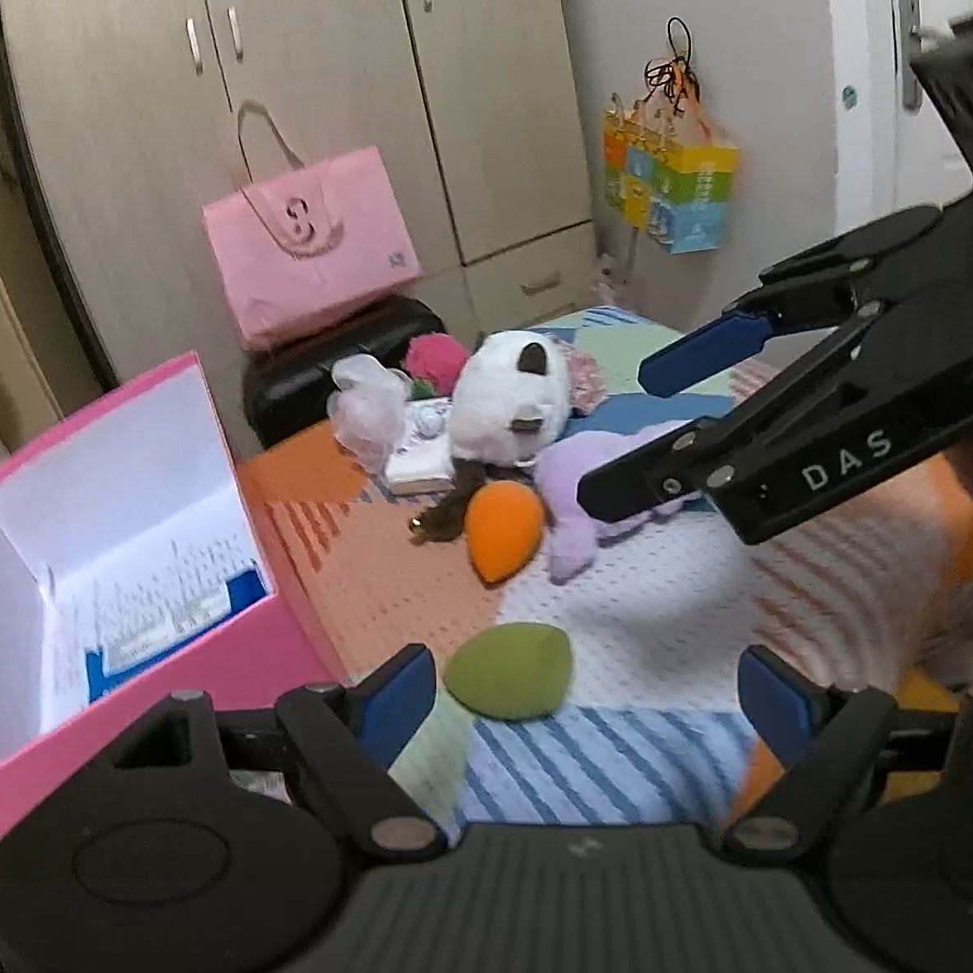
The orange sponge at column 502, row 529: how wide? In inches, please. 1.6 inches
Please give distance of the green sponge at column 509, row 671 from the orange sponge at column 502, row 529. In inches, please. 3.2 inches
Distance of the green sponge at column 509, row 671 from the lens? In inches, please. 9.3 inches
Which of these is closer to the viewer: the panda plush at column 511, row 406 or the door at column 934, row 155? the panda plush
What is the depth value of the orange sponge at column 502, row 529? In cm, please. 29.7 centimetres
